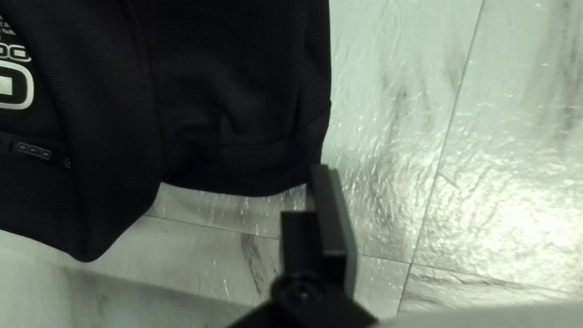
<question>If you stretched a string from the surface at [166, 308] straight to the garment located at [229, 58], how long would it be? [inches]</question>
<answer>6.3in</answer>
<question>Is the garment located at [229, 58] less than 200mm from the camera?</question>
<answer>No</answer>
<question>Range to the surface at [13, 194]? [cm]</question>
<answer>28.6cm</answer>
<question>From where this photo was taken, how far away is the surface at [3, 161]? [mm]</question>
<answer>283mm</answer>
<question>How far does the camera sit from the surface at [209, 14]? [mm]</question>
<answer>244mm</answer>
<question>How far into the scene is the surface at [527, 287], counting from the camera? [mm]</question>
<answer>292mm</answer>
